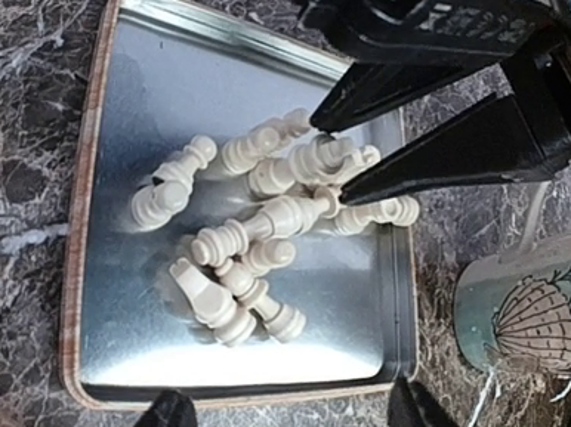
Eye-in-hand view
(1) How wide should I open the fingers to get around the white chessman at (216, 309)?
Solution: roughly 1.6 cm
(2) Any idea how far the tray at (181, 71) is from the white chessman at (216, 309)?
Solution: roughly 10.3 cm
